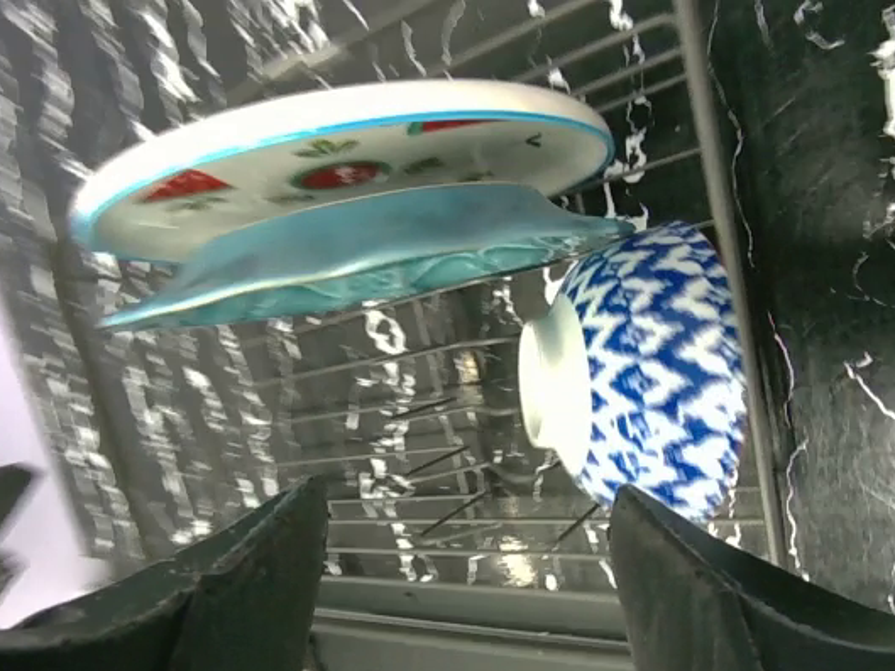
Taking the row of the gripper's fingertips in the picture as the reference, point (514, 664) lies below it.
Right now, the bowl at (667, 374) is 3.6 inches from the gripper tips.
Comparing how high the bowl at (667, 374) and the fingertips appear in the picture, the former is higher.
